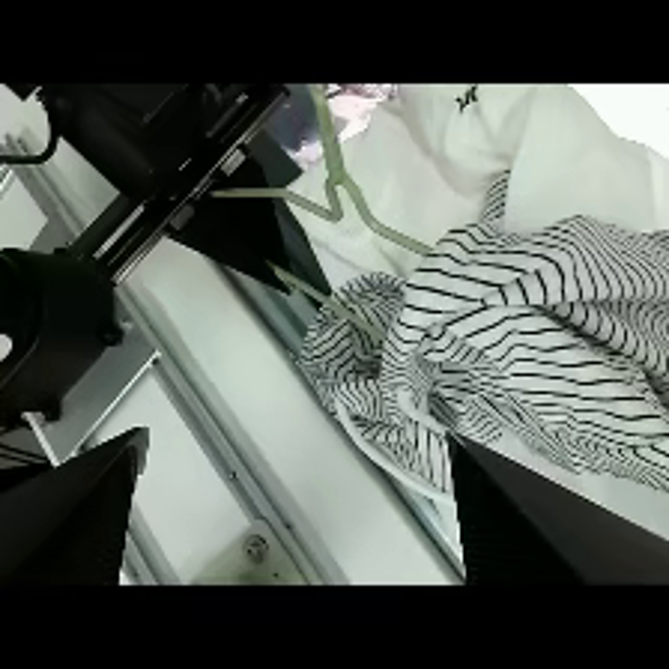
Q: please estimate depth for point column 303, row 452
Give it in centimeters. Format: JSON
A: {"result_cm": 52.1}
Q: please estimate depth for point column 347, row 559
Give it in centimeters. Format: JSON
A: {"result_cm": 49.9}
Q: please estimate depth for point column 138, row 530
Give it in centimeters. Format: JSON
A: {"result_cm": 18.2}
Q: please estimate depth for point column 512, row 156
Give it in centimeters. Format: JSON
A: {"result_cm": 43.0}
Q: please estimate depth for point column 503, row 106
Give it in centimeters. Format: JSON
A: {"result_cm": 43.5}
Q: please estimate depth for point column 258, row 422
Give it in centimeters. Format: JSON
A: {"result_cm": 54.5}
Q: Looking at this photo, what's the depth of point column 365, row 219? Give it in centimeters. Format: JSON
A: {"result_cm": 48.5}
